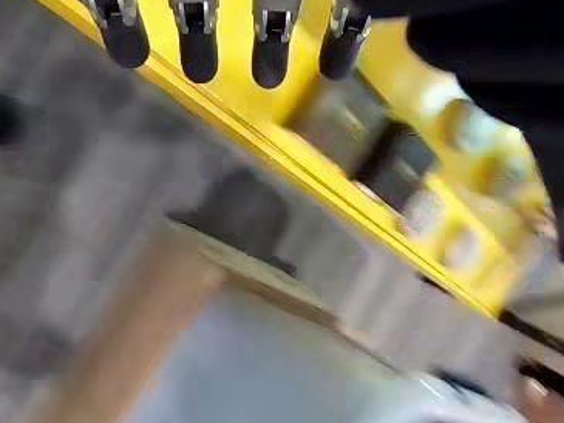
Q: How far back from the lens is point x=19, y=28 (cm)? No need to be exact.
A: ~52 centimetres.
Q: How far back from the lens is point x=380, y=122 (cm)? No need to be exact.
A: ~52 centimetres.
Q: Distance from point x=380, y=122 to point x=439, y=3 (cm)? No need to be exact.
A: ~47 centimetres.
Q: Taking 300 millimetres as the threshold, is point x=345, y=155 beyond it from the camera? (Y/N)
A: Y.
